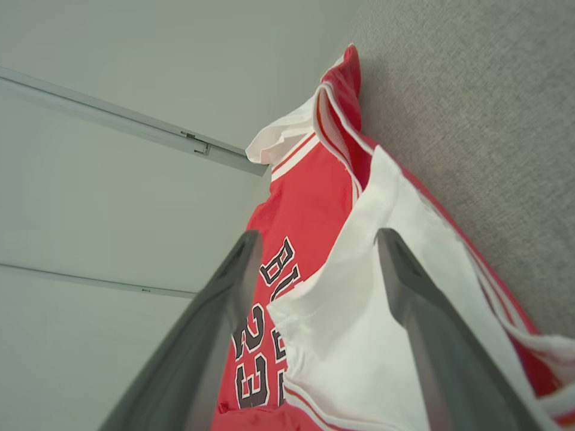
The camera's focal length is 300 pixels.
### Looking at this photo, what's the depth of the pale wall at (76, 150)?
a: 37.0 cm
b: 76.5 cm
b

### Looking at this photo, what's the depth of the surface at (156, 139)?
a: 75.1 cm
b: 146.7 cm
a

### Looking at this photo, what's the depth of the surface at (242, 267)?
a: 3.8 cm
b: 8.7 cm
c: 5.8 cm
b

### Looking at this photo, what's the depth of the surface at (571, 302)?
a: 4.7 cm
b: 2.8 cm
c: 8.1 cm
c

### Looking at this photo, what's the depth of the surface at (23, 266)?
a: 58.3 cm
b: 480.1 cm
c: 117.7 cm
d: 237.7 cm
c

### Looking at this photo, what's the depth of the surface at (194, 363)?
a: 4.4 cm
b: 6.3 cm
b

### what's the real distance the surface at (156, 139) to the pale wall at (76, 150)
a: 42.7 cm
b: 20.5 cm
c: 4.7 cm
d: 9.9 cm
b

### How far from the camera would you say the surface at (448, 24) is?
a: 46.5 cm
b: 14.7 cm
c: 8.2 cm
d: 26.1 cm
b

